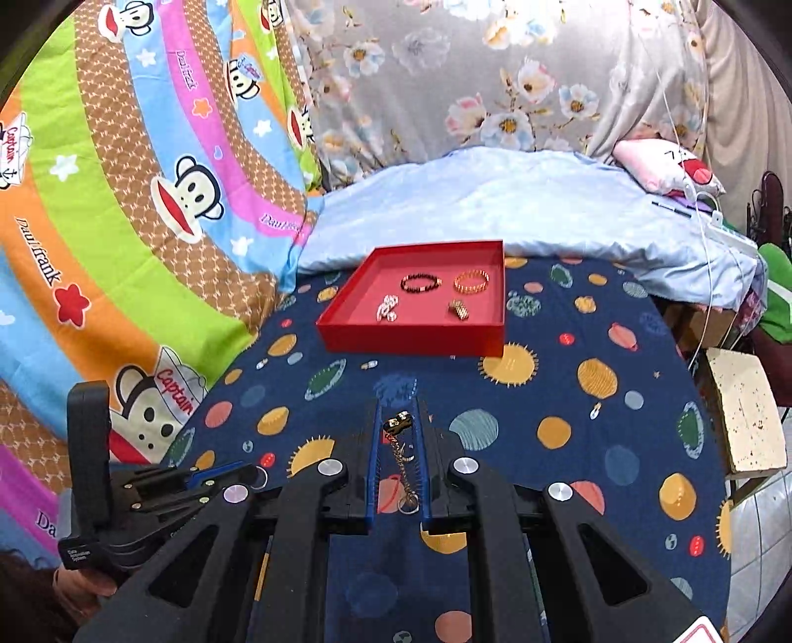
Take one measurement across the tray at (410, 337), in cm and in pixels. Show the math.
Physical size ≈ 25.6 cm
Edges: (333, 298), (505, 298)
Size in pixels = 505 - 333 = 172 px
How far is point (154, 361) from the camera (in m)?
0.345
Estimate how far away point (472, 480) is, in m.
0.071
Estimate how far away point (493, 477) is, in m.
0.072
